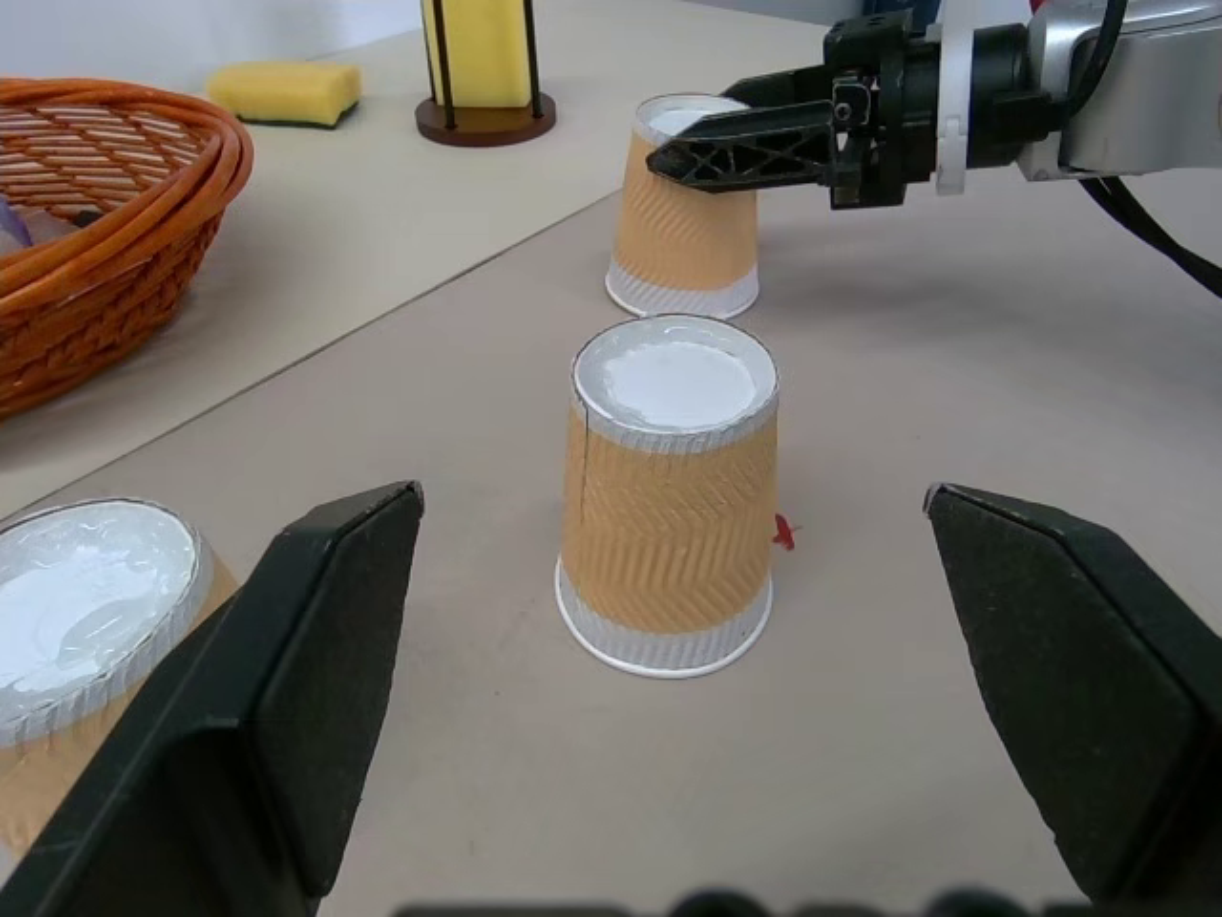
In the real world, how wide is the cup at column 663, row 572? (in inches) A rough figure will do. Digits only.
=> 2
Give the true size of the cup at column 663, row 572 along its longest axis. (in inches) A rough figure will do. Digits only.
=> 4
